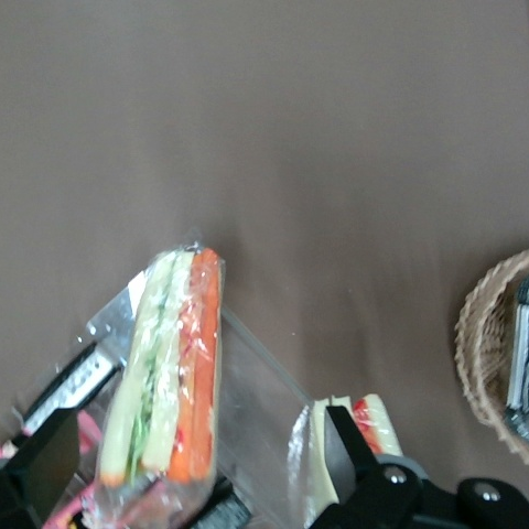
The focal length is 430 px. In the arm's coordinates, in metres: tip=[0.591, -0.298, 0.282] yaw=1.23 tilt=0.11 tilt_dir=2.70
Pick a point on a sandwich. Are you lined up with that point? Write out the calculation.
Sandwich: pixel (164, 375)
Spot straight below the gripper: (213, 359)
Gap right in the picture ≈ -0.025 m
Gap up in the picture ≈ -0.005 m
Picture right, in the arm's axes = (cos(yaw), sin(yaw)) = (cos(1.23), sin(1.23)) = (0.334, 0.942)
Picture up, in the arm's axes = (-sin(yaw), cos(yaw)) = (-0.942, 0.334)
Move = gap right * picture right + gap up * picture up = -0.025 * (0.334, 0.942) + (-0.005) * (-0.942, 0.334) = (-0.004, -0.025) m
Goal = tip + move = (0.591, -0.298) + (-0.004, -0.025) = (0.587, -0.323) m
Distance to move = sqrt((-0.004)^2 + (-0.025)^2) = 0.025 m
Lined up (within 0.02 m)? 0.025 >= 0.02, so no
